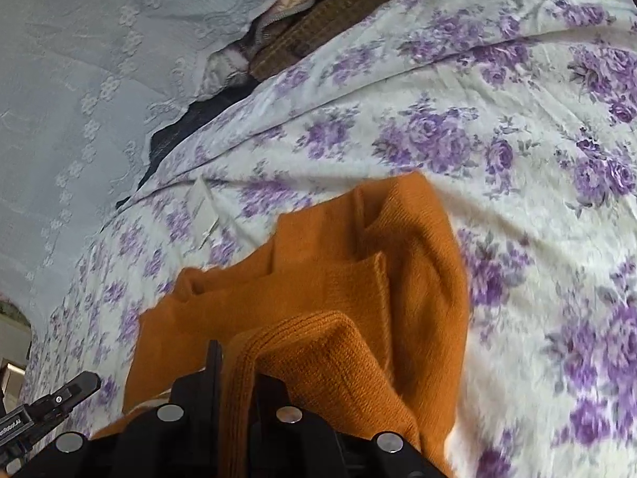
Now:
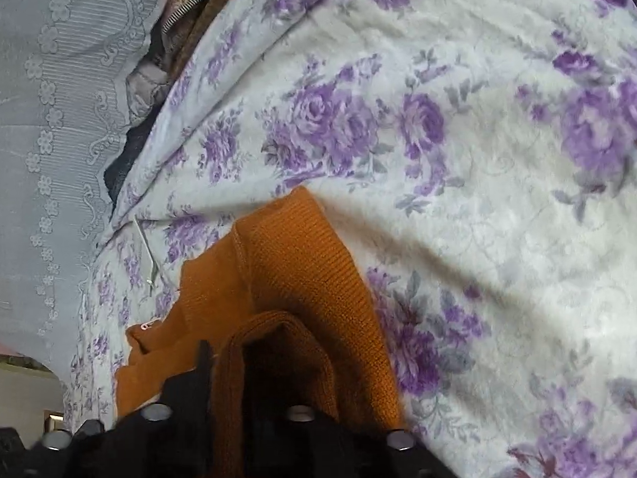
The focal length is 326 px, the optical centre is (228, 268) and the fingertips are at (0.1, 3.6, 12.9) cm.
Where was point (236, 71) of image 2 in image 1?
[363, 82]
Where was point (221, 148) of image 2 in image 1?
[328, 135]
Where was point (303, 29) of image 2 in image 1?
[426, 73]
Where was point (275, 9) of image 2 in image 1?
[412, 52]
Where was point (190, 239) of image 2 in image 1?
[275, 200]
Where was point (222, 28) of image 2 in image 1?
[347, 45]
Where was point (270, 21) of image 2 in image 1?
[405, 58]
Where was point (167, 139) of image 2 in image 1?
[269, 114]
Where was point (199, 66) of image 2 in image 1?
[318, 67]
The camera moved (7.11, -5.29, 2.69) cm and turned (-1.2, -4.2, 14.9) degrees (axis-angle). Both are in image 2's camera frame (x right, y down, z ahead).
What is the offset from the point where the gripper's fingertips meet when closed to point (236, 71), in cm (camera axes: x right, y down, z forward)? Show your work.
Match in image 1: (363, 82)
Lens distortion: too large to triangulate
Estimated depth ~ 16.6 cm
Right of the camera ~ 0.5 cm
Down from the camera ~ -11.5 cm
From the fingertips = (right, down, depth) - fingertips = (0.5, -11.5, 16.6) - (0.1, 3.6, 12.9) = (0.4, -15.1, 3.7) cm
Between the fingers? no
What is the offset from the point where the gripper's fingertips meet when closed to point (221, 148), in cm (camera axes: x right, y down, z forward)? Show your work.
Match in image 1: (328, 135)
Lens distortion: too large to triangulate
Estimated depth ~ 20.3 cm
Right of the camera ~ -0.5 cm
Down from the camera ~ -7.8 cm
From the fingertips = (right, down, depth) - fingertips = (-0.5, -7.8, 20.3) - (0.1, 3.6, 12.9) = (-0.6, -11.4, 7.4) cm
Between the fingers? no
